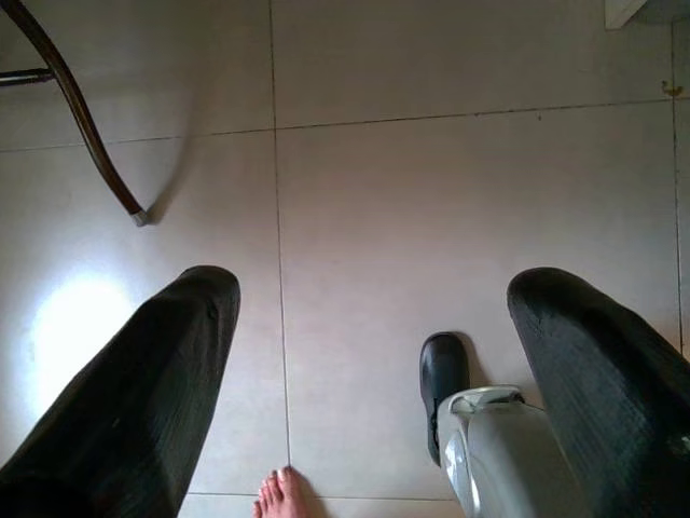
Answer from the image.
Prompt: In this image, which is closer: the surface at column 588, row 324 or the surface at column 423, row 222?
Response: the surface at column 588, row 324

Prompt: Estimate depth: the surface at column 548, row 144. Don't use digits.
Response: twenty-four inches

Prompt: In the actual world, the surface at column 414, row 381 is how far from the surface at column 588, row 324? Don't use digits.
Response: twenty-three inches

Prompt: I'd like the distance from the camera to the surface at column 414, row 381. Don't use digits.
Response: twenty-five inches

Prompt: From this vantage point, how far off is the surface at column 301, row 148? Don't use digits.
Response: twenty-five inches

